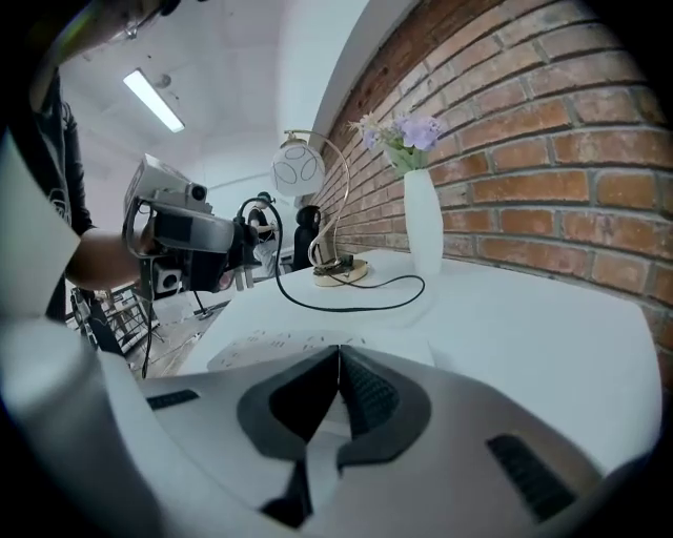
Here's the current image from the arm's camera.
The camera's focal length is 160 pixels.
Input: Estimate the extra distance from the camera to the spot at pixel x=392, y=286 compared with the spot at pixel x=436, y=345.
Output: 16.5cm
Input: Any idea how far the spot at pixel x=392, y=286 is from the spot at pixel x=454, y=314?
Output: 14.0cm
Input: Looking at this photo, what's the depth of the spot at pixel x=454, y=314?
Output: 17.6cm
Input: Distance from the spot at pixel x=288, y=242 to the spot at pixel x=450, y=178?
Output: 271.7cm
